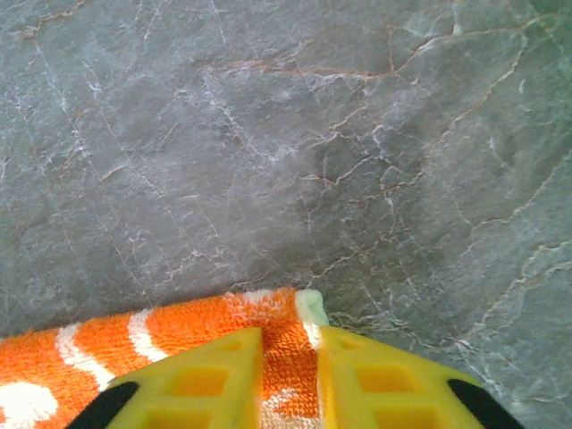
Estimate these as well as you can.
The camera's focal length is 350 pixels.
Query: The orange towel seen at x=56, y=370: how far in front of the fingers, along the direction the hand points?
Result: 6mm
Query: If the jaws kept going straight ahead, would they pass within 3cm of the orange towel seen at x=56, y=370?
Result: no
